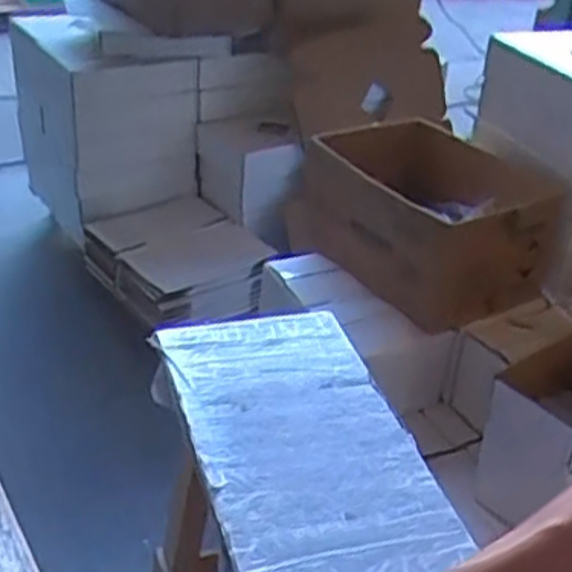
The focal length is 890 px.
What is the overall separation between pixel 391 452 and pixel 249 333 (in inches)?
10.86

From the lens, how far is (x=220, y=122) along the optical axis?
91.20 inches

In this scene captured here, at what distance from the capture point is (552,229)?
1555 millimetres

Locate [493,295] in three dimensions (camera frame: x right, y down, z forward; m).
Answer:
(0.363, 0.016, 1.542)

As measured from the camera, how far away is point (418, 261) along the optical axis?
61.25 inches

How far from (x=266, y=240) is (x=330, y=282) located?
0.635 m

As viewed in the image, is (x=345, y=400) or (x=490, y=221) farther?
(x=490, y=221)

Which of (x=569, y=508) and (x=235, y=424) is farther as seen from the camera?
(x=235, y=424)

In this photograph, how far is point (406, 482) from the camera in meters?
0.954

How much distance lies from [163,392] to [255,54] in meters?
1.462

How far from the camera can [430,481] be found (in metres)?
0.956

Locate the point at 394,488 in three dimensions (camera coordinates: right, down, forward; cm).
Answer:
(11.7, 21.9, 94.7)

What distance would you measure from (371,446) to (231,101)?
1516 millimetres

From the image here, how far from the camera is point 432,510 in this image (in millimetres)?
918

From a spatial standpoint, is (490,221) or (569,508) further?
(490,221)

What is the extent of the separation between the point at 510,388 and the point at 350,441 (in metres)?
0.421

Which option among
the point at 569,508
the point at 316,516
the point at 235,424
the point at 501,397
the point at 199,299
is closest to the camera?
the point at 569,508

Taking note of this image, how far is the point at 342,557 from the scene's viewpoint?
0.866 m

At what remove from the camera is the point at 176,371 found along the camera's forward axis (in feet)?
3.681

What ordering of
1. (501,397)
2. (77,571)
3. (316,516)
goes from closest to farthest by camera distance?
(316,516) < (501,397) < (77,571)

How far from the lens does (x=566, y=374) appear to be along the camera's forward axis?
1436 mm

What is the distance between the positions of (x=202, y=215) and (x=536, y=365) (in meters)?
1.241

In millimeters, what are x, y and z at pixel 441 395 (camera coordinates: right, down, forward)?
(280, 197, 1582)
